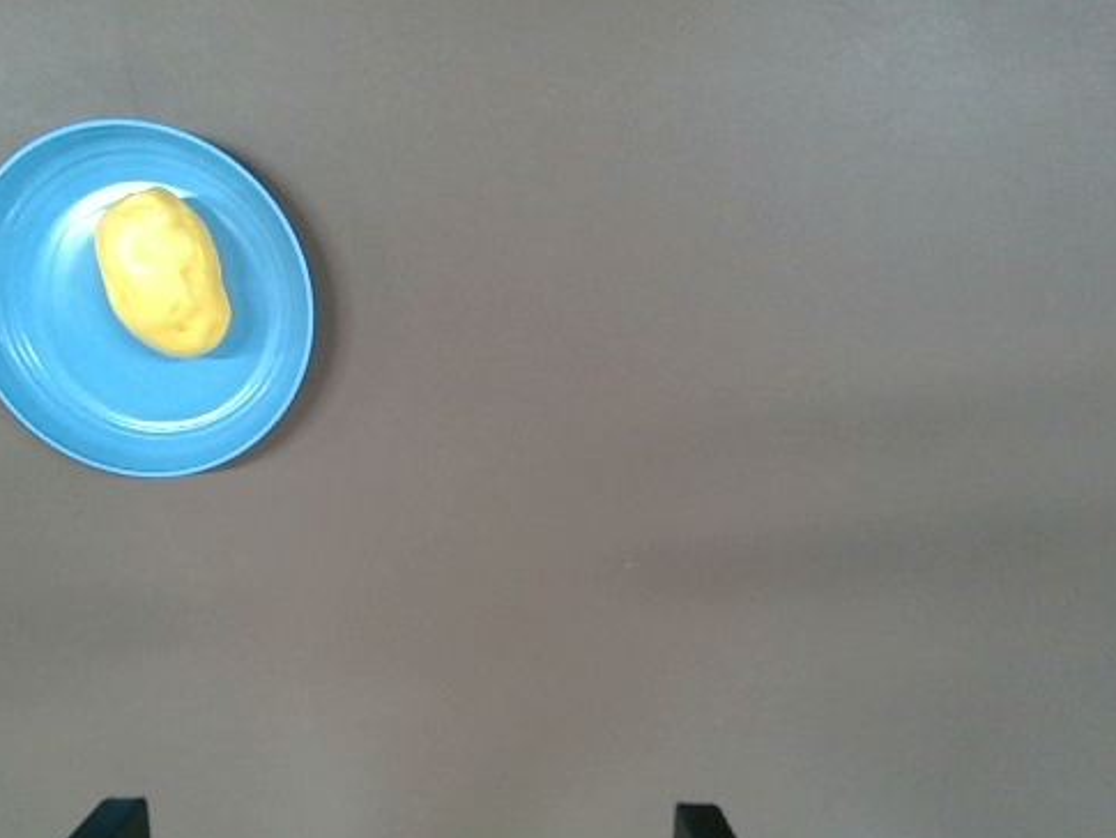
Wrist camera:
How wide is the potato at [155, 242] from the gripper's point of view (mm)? 61mm
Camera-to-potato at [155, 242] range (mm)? 466mm
